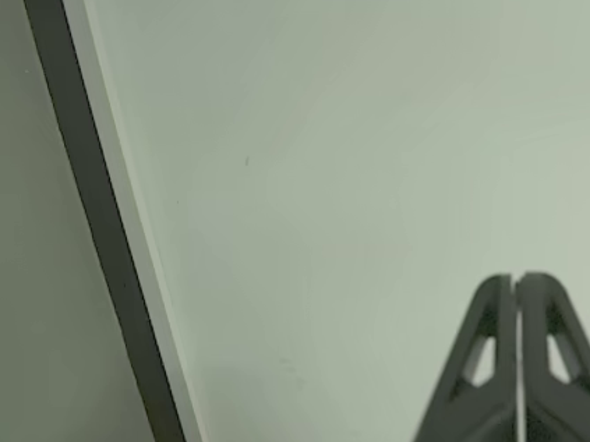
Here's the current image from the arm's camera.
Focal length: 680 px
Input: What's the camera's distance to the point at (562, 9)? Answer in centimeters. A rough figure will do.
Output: About 62 cm from the camera.
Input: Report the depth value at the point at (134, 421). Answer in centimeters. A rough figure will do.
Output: That's 97 cm.
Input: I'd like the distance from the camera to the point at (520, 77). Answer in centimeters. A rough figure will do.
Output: 66 cm, roughly.
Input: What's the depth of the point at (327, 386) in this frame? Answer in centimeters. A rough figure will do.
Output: Looks like 91 cm.
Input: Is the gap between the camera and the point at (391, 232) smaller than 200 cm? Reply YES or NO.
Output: YES.
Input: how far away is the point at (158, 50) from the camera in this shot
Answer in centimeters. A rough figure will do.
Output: 77 cm.
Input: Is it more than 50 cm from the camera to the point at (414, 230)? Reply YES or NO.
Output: YES.
